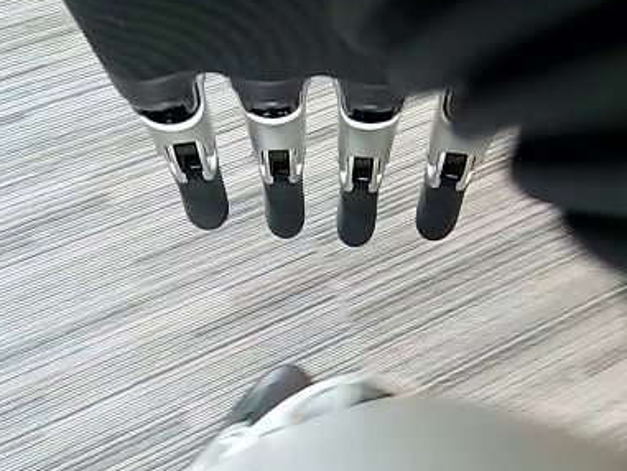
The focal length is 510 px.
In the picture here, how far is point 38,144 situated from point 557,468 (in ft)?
2.283

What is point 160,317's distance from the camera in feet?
1.939

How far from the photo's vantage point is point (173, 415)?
0.558 metres

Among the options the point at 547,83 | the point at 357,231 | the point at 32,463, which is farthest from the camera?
the point at 32,463

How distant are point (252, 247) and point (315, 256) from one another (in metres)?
0.074

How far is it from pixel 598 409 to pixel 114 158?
656 mm

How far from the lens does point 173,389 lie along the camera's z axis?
0.567 meters

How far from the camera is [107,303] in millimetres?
593

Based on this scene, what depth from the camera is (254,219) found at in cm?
63.1

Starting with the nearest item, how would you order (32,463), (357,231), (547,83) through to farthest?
(547,83)
(357,231)
(32,463)

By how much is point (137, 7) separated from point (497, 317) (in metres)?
0.600

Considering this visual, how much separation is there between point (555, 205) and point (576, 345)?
2.058 feet

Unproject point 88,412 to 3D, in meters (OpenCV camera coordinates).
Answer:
(-0.245, 0.193, 0.555)

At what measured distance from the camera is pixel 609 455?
6.7 cm

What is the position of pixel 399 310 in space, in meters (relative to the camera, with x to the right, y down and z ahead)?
(0.101, 0.089, 0.598)

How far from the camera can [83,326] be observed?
1.915 ft

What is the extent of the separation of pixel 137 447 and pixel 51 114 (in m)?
0.404

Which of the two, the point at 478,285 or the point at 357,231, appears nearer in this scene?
the point at 357,231

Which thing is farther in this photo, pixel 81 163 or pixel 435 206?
pixel 81 163

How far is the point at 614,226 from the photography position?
0.216 ft

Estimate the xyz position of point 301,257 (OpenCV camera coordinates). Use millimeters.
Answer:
(-14, 28, 618)

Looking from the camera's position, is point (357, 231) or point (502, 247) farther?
point (502, 247)

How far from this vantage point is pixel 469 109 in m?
0.066
